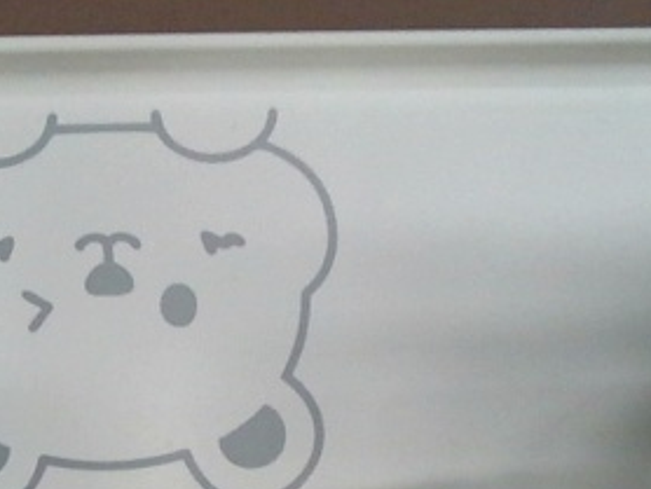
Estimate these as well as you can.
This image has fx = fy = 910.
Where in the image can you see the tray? (x=516, y=242)
